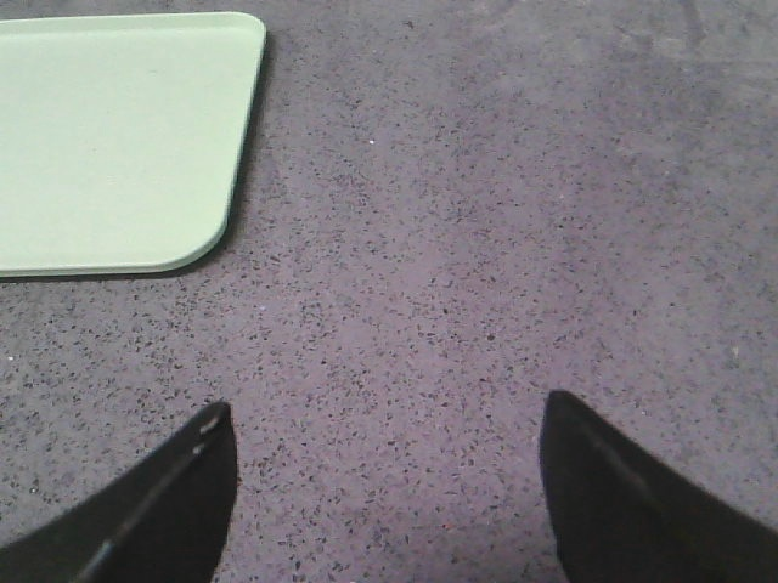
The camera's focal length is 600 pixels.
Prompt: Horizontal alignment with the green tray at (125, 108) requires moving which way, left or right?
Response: left

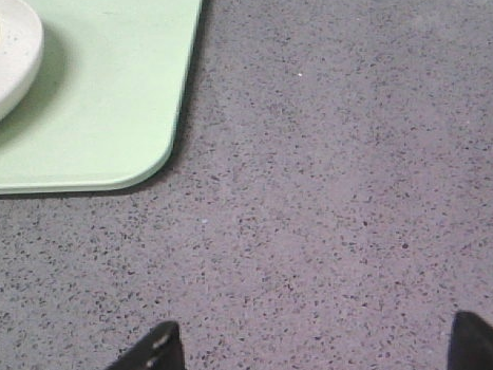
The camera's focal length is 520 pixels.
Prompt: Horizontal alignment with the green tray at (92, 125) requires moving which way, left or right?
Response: left

